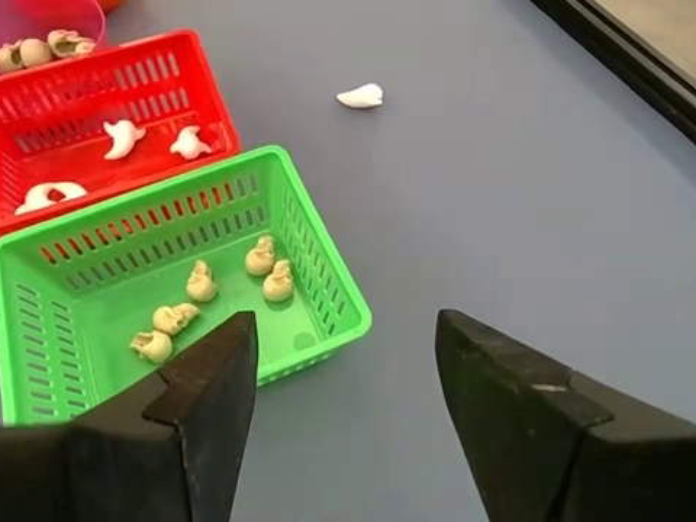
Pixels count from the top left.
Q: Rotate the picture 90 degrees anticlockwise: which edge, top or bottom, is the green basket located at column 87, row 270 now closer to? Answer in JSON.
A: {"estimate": "bottom"}
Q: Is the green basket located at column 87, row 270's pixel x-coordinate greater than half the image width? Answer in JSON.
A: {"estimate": "no"}
